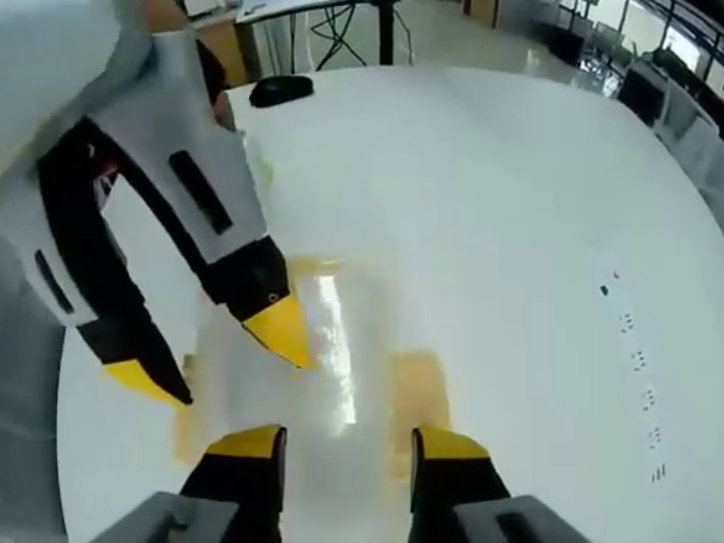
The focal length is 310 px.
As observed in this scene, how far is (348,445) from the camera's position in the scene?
0.19m

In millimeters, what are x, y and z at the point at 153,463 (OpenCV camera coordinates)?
(-166, 155, 170)

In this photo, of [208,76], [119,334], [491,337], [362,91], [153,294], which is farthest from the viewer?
[362,91]

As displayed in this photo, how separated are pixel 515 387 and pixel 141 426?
30.6cm

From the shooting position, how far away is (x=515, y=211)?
0.30m

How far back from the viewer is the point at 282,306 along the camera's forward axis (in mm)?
102

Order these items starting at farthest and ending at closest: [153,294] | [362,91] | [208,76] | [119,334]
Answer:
1. [362,91]
2. [153,294]
3. [119,334]
4. [208,76]

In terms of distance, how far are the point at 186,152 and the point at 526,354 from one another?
256mm

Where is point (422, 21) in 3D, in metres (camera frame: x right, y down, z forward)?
(0.874, -3.348, 3.060)

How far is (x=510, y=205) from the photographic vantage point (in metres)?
0.30

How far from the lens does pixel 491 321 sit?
23.6 centimetres

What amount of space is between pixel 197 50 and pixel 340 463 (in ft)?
0.75

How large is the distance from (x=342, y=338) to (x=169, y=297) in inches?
6.60

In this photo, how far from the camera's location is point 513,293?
0.25 meters

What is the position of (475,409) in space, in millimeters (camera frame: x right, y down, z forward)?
(85, 100, 200)

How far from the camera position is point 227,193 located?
0.250 ft

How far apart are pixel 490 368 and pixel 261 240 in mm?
200

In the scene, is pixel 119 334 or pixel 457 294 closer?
pixel 119 334

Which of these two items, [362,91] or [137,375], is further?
[362,91]

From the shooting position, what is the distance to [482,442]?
0.614 feet

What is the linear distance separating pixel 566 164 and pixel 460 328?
0.31m

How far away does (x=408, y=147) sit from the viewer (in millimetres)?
348

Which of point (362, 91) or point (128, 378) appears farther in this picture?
point (362, 91)
